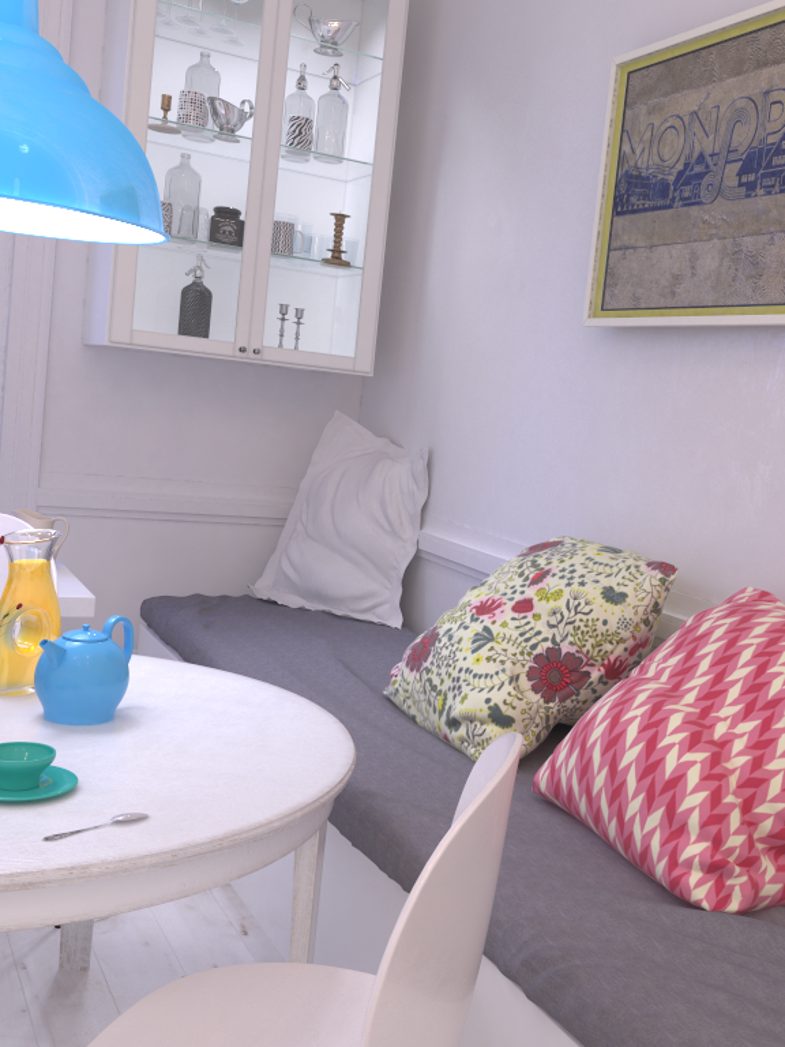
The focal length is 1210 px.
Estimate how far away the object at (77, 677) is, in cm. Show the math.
Edge pixels: (85, 625), (85, 725)
Physical span ≈ 15.6 cm
Span in the image = 725 − 625 = 100 px
Depth = focal length × physical span / span in the image = 1210 × 15.6 / 100 = 188.8 cm
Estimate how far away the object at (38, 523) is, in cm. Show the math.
Edge pixels: (17, 509), (55, 558)
Physical span ≈ 16.9 cm
Span in the image = √((55 − 17)² + (558 − 509)²) = 62 px
Depth = focal length × physical span / span in the image = 1210 × 16.9 / 62 = 329.8 cm
